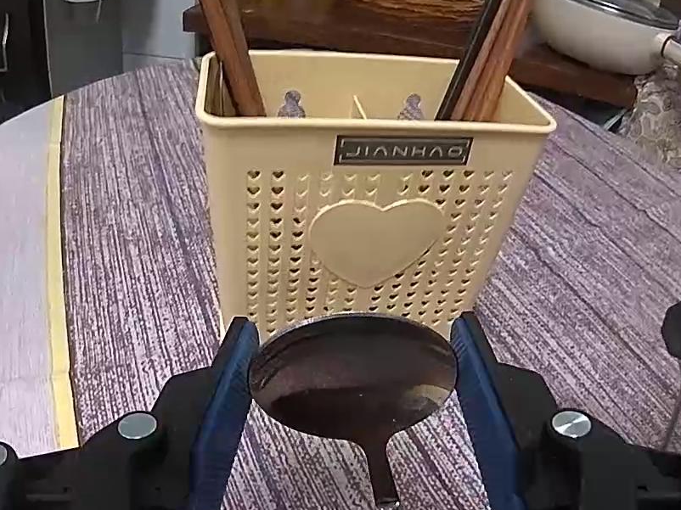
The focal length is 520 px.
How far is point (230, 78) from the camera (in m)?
0.213
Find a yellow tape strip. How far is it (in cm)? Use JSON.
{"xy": [62, 395], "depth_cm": 22.6}
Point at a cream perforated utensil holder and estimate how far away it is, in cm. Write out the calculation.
Position in the image: (345, 203)
Opposite edges: (208, 195), (524, 189)
Size in the image = sqrt((524 - 208)^2 + (195 - 189)^2) = 316 px
True size: about 12.9 cm
Distance = focal length * true size / size in the image = 520 * 12.9 / 316 = 21.2 cm
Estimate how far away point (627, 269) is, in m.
0.373
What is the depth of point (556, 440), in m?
0.071
